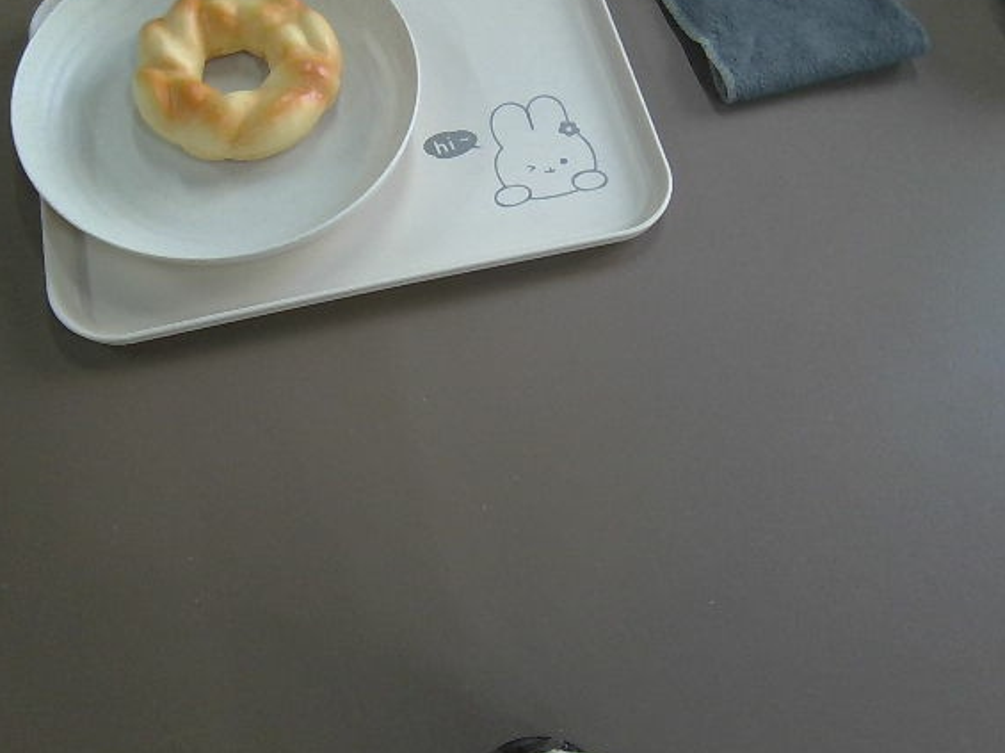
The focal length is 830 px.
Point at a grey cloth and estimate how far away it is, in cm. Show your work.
Pixel: (785, 16)
Endpoints: (678, 24), (918, 24)
Size in pixels = 918 - 678 = 240 px
True size ≈ 13.2 cm
Depth = focal length * true size / size in pixels = 830 * 13.2 / 240 = 45.6 cm
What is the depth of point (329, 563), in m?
0.355
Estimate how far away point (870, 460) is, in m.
0.381
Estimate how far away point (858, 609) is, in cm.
35.6
